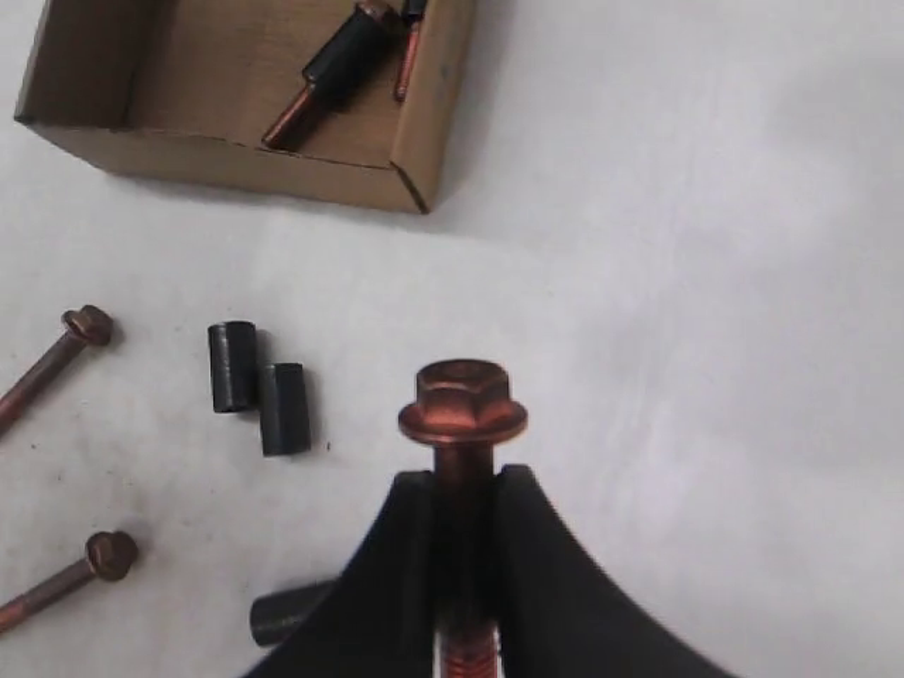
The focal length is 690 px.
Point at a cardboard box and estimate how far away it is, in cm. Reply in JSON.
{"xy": [167, 91], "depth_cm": 30.0}
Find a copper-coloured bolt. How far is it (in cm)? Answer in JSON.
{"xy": [466, 413], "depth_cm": 10.2}
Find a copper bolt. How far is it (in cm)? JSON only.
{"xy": [110, 554], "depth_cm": 25.8}
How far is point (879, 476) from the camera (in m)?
0.233
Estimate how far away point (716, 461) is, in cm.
24.3
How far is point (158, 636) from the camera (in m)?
0.265
